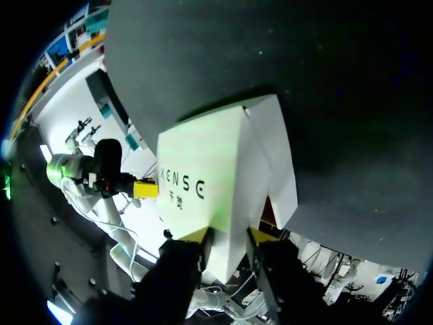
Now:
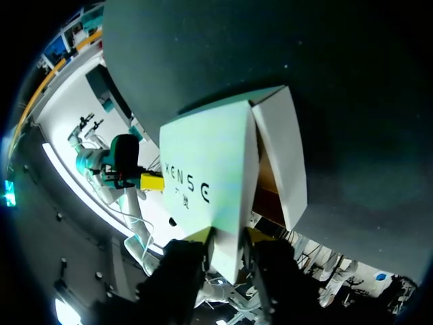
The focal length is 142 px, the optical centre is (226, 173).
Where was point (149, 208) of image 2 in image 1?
[144, 217]
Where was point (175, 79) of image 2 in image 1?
[172, 82]
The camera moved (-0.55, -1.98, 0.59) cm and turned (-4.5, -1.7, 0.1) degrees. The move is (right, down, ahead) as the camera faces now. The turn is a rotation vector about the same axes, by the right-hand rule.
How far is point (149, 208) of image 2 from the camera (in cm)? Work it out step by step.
In image 1: (144, 217)
Lens distortion: too large to triangulate
Estimated depth ≈ 275.9 cm
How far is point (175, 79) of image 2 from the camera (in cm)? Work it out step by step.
In image 1: (172, 82)
Lens distortion: too large to triangulate
Estimated depth ≈ 14.7 cm
